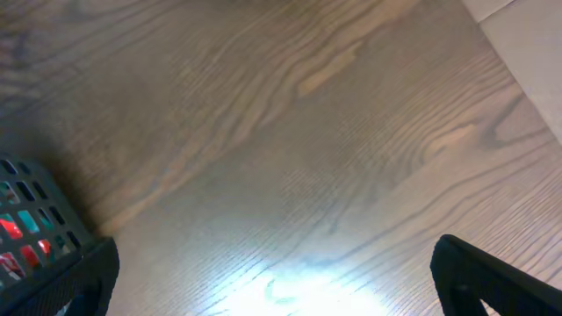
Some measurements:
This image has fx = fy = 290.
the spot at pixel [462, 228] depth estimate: 16.2 inches
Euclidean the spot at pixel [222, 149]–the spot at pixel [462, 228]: 14.3 inches
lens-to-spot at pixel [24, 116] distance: 15.1 inches
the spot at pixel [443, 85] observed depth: 16.0 inches
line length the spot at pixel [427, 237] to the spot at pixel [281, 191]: 8.7 inches
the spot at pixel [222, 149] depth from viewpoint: 15.5 inches
